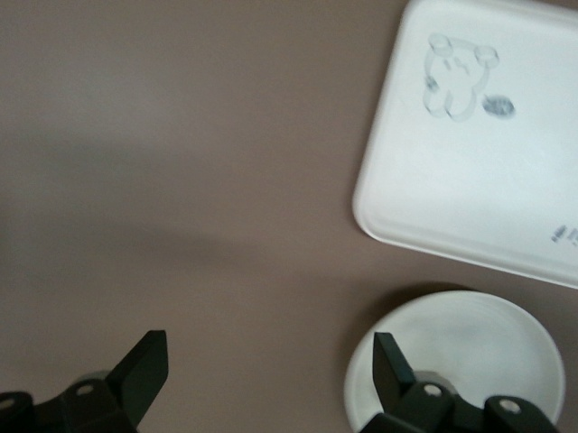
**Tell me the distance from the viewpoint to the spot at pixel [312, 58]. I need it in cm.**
29.8cm.

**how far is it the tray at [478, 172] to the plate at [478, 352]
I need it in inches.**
6.6in.

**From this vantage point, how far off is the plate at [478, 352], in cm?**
32.7cm.

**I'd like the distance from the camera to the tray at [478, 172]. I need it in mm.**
301mm.

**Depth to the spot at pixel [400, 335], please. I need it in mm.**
324mm.

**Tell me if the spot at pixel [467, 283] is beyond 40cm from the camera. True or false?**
False.

